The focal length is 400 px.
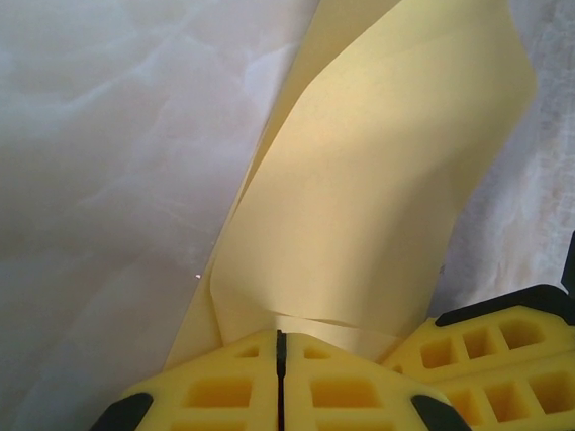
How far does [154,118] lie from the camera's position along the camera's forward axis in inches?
2.69

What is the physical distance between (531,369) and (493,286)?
0.358 ft

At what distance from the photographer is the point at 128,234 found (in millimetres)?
68

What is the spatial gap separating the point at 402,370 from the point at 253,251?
0.068 m

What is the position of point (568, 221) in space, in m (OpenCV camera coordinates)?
(0.213, 0.005, 0.303)

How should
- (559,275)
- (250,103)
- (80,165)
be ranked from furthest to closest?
(559,275) → (250,103) → (80,165)

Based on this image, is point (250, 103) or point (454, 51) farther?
point (454, 51)

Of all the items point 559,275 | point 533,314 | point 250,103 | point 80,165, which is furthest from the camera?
point 559,275

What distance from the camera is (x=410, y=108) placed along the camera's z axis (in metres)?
0.121

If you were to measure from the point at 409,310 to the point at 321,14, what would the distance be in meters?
0.100

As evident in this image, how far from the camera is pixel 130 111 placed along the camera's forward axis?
6.5 cm

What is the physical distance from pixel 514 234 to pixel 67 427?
222mm

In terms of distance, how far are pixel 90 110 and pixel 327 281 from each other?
0.233ft

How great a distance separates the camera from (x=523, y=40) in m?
0.187

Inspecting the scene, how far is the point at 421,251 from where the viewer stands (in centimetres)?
14.1

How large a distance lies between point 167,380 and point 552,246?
0.293 meters

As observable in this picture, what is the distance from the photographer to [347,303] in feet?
0.376

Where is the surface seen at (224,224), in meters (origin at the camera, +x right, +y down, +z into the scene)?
(-0.013, 0.002, 0.082)

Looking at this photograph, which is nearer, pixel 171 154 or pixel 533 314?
pixel 171 154

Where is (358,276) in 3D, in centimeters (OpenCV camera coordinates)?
(2.1, 1.8, 11.7)

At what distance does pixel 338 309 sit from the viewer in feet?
0.369

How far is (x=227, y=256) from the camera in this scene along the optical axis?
0.275 ft
